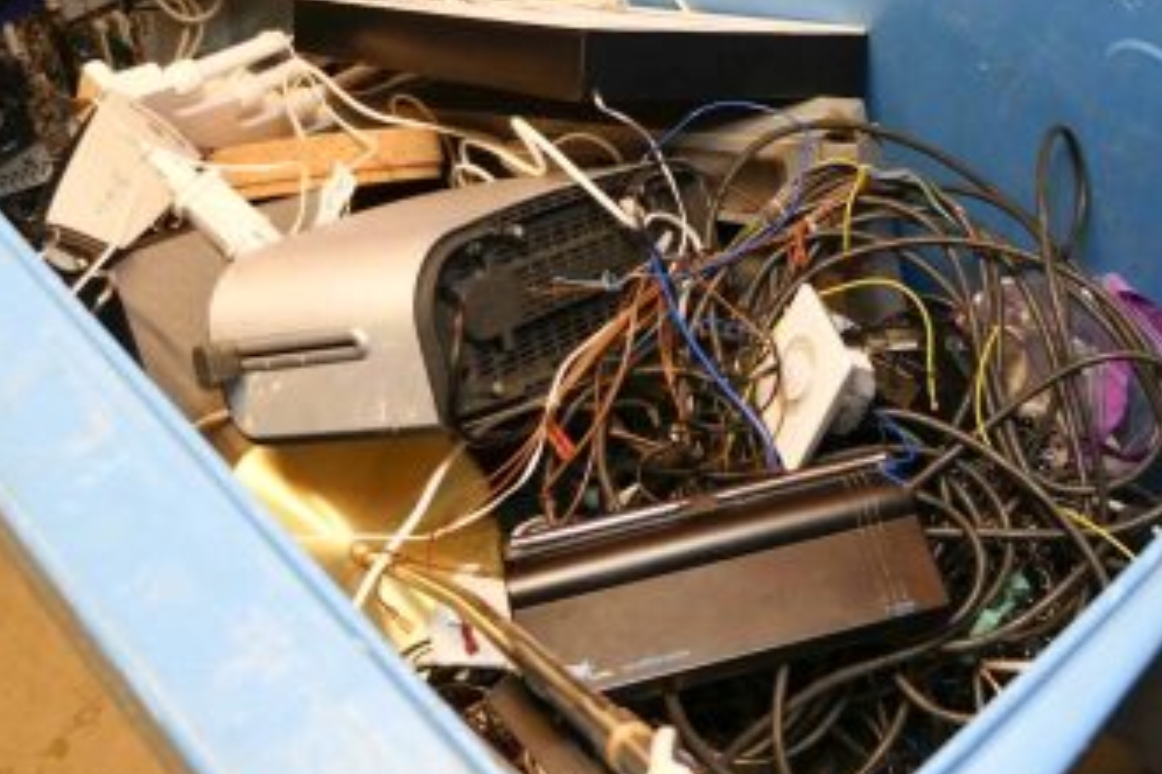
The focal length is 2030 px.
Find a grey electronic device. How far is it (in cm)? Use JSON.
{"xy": [414, 313], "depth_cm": 130.6}
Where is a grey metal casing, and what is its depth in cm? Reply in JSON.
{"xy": [351, 313], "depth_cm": 131.2}
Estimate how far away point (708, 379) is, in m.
1.37
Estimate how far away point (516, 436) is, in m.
1.34
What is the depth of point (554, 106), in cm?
155.5
